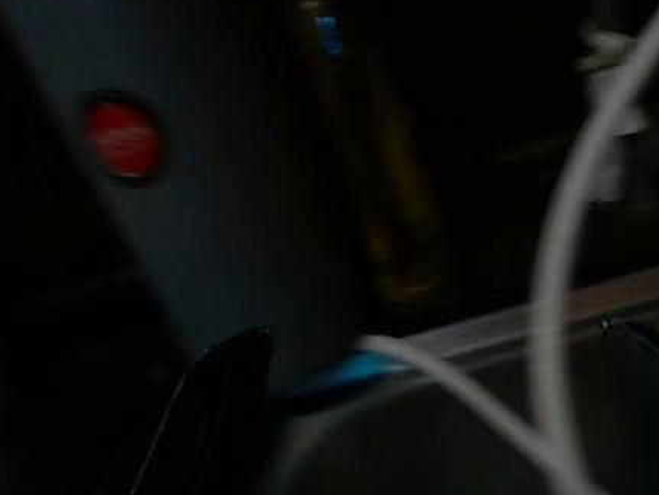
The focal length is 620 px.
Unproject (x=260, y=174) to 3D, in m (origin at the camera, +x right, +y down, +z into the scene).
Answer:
(-0.035, -0.038, 0.323)

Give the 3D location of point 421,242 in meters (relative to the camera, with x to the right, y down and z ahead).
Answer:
(0.059, -0.004, 0.397)

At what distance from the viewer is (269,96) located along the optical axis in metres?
0.321

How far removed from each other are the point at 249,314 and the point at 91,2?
0.167m

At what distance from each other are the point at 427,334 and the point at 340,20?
193 millimetres

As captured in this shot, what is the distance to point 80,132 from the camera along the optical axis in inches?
12.52

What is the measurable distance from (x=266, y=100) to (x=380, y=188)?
0.306 feet

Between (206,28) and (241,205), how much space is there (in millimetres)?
86

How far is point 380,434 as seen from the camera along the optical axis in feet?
1.219

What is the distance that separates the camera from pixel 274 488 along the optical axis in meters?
0.339

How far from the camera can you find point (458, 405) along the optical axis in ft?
1.210

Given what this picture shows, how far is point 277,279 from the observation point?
0.341m

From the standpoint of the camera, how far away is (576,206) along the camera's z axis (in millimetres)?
251

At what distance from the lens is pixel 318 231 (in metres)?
0.352

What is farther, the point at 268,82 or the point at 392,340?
the point at 392,340

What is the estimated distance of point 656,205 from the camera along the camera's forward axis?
0.385m

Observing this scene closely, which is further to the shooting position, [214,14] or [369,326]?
[369,326]

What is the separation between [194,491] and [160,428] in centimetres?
1.0

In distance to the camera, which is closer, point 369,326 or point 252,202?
point 252,202

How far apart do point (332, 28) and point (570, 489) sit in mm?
260

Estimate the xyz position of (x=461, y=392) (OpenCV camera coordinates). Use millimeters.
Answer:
(78, 86, 363)
